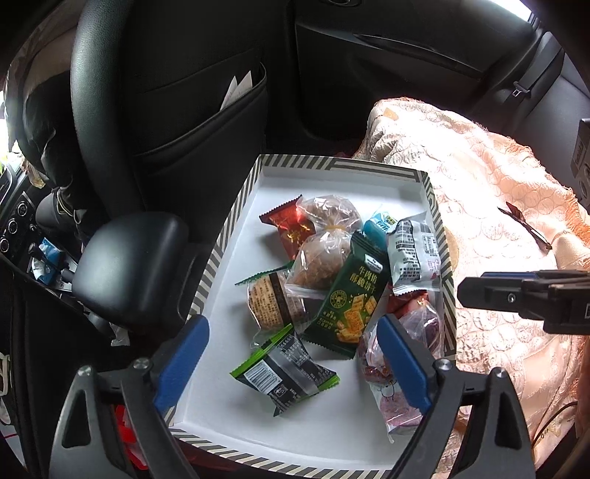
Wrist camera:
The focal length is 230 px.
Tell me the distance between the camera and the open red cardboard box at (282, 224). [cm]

This photo doesn't show any open red cardboard box.

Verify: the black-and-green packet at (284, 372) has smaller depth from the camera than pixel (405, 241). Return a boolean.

true

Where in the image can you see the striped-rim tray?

(236, 206)

